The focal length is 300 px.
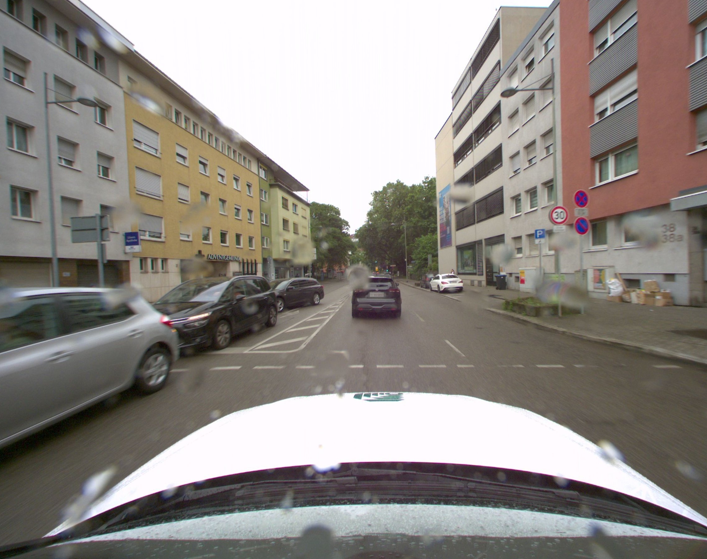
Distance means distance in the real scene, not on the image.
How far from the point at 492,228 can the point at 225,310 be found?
2178cm

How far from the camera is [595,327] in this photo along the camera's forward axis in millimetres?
8032

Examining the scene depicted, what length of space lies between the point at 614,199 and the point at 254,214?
32305 millimetres

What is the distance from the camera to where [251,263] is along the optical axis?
3408 cm

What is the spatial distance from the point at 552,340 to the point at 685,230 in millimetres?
7149

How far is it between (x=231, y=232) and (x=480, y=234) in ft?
77.2

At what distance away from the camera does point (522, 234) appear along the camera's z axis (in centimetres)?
1894

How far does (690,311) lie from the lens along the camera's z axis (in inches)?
347

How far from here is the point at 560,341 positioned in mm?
7333

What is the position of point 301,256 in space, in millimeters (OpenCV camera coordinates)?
(-7712, -3452, 47156)

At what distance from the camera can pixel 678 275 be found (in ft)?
31.9

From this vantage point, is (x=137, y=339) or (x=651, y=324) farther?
(x=651, y=324)

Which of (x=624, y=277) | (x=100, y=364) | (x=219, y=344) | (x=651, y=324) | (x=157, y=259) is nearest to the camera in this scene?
(x=100, y=364)

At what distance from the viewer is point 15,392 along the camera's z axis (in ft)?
9.20

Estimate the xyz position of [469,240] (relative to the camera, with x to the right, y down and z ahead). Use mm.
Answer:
(11049, -3649, 27801)

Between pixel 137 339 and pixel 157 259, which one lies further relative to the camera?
pixel 157 259

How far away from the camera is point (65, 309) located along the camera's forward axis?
11.5 feet

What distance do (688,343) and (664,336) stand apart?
2.24 feet

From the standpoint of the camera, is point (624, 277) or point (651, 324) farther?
point (624, 277)

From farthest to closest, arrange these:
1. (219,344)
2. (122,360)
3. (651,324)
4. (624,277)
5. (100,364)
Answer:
(624,277), (651,324), (219,344), (122,360), (100,364)

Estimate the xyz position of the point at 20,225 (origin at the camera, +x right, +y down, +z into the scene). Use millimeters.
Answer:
(-14702, -2365, 14551)

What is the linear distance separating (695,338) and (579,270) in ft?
27.6

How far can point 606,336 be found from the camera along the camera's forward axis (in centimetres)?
709
